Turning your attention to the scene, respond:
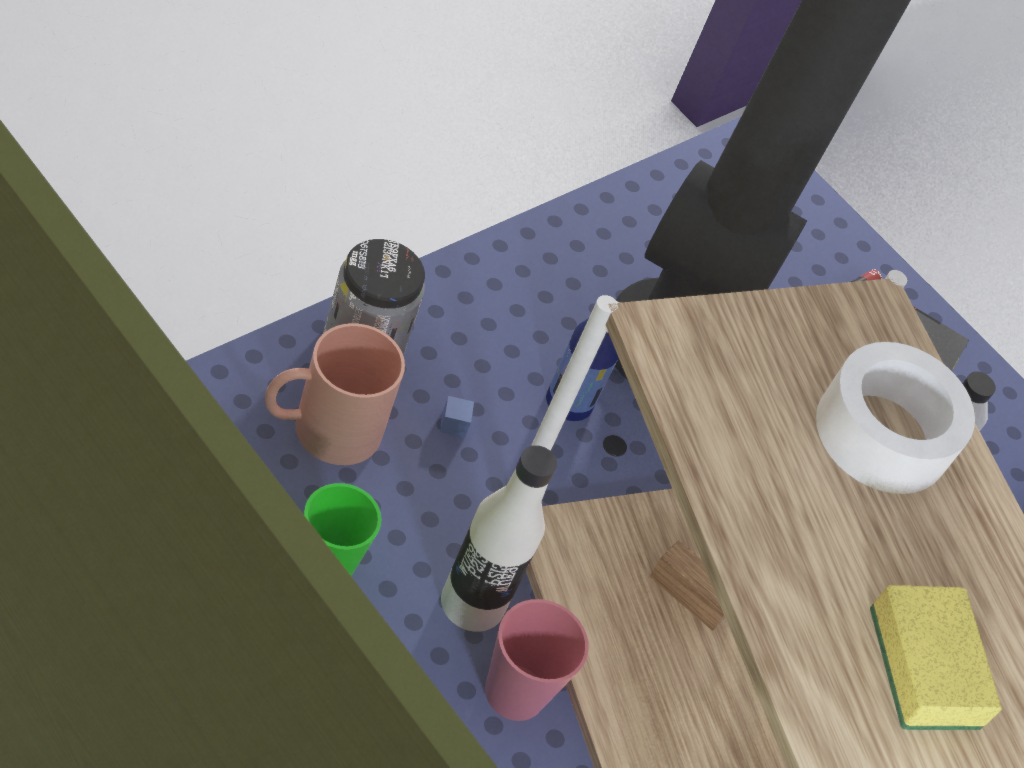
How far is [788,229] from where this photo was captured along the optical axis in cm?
161.6

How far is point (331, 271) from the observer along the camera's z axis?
2.60m

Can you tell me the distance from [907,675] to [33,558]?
0.62 meters

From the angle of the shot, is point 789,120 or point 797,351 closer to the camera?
point 797,351

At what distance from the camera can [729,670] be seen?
5.128 ft

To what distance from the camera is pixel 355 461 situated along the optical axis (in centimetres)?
161.2

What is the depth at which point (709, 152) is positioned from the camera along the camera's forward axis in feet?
6.56

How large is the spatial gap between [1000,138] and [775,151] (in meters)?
1.78

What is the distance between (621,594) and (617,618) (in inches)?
1.04

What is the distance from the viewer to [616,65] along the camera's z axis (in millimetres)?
3041

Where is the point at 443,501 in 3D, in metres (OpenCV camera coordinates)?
(-0.064, 0.110, 1.615)

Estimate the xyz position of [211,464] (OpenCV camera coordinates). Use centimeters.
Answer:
(-15.7, 4.2, 89.9)

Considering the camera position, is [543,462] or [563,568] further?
[563,568]

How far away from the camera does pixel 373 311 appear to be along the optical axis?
5.239 ft

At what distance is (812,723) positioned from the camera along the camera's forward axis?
1185 mm

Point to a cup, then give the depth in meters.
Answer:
(538, 653), 1.507 meters

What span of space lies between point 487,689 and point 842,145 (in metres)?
1.82

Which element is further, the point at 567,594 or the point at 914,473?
the point at 567,594
